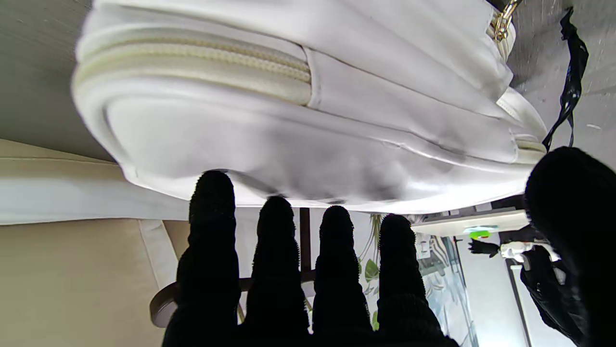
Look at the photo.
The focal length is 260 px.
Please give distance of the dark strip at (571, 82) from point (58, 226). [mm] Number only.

562

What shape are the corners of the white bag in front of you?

The bag's corners are rounded.

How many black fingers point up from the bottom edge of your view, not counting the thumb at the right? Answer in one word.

Four

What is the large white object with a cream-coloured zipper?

It is a white bag, such as a backpack.

